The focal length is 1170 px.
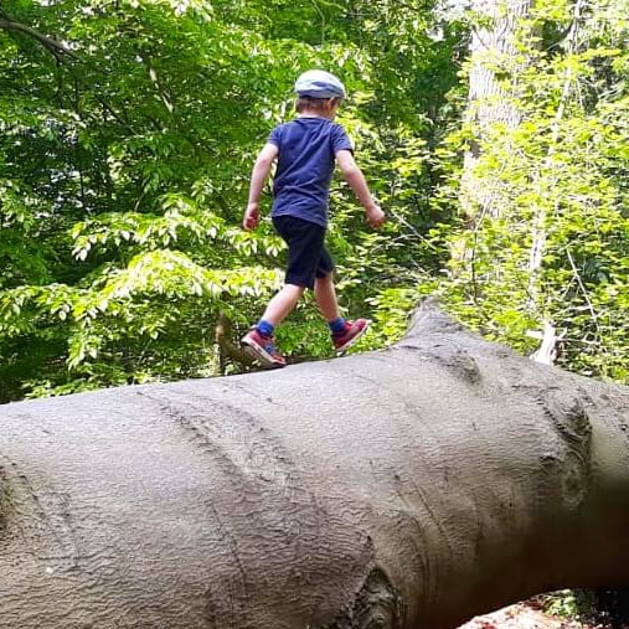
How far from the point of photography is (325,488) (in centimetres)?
324

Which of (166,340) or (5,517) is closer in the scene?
(5,517)

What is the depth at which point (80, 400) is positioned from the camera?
3282 mm

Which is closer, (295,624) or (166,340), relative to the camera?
(295,624)

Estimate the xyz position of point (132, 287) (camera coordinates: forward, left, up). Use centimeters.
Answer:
(766, 116, 18)

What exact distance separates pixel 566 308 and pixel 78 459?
4905mm

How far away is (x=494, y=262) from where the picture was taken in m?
7.66

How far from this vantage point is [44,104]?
9787 millimetres

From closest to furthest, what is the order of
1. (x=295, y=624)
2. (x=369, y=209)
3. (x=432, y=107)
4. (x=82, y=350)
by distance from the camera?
(x=295, y=624)
(x=369, y=209)
(x=82, y=350)
(x=432, y=107)

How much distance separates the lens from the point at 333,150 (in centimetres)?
489

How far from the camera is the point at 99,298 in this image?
785 cm

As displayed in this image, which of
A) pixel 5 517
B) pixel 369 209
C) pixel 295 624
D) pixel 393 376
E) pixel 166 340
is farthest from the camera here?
pixel 166 340

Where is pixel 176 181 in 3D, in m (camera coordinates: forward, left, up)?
(9.22, 1.06, 1.04)

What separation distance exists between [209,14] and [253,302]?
2.11 metres

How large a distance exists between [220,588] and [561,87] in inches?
232

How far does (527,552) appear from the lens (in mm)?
4026

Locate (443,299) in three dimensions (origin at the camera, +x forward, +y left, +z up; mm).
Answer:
(7613, -848, 99)

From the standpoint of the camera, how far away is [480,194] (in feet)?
26.7

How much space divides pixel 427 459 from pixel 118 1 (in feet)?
20.5

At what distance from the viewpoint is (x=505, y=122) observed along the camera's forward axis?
8968 mm

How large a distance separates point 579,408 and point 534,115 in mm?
4354

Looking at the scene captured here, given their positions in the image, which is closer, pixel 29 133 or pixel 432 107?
pixel 29 133

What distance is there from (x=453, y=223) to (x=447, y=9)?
394cm
